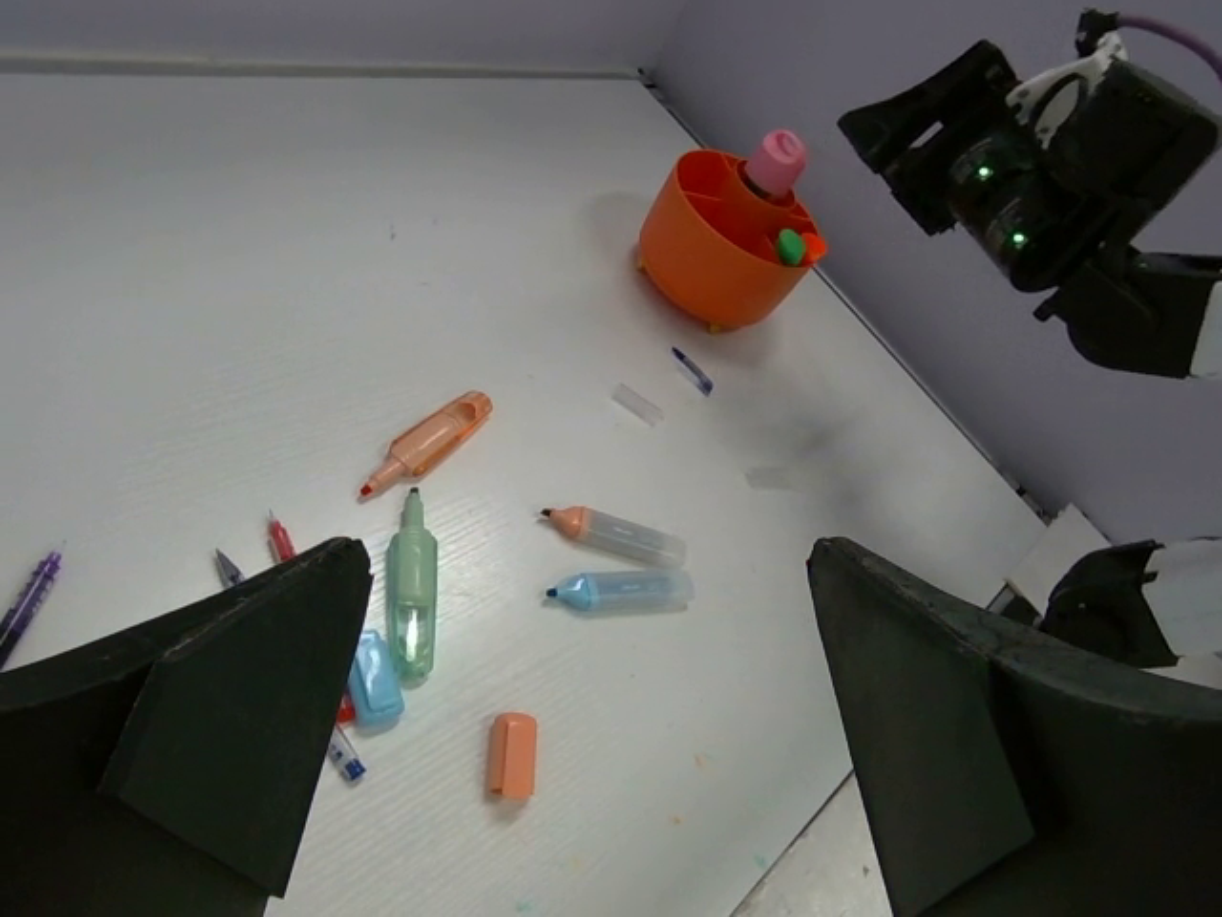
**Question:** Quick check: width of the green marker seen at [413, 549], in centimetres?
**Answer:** roughly 2.7 cm

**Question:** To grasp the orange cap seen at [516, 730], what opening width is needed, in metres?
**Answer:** roughly 0.023 m

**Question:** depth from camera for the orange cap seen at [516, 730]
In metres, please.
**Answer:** roughly 0.384 m

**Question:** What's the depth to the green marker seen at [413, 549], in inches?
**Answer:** roughly 16.3 in

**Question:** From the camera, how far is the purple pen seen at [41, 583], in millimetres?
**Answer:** roughly 334 mm

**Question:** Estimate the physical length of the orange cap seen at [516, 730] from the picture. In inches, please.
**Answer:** roughly 1.6 in

